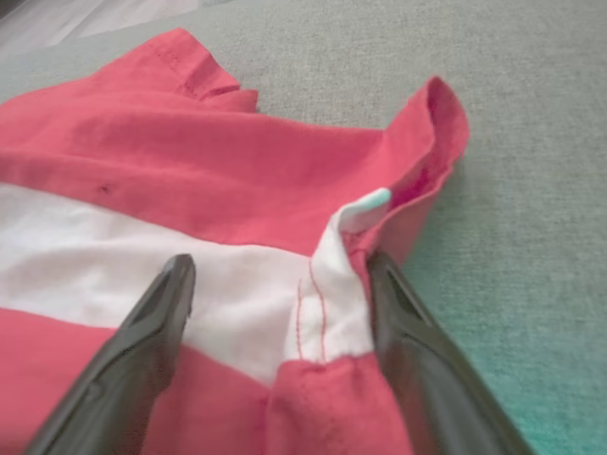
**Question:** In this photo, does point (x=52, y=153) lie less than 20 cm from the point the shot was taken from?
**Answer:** yes

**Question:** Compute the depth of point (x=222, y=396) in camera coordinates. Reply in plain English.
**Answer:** From the lens, point (x=222, y=396) is about 9.4 cm away.

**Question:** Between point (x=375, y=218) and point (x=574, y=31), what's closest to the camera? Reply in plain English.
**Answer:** Looking at point (x=375, y=218) and point (x=574, y=31), what sits nearer the lens is point (x=375, y=218).

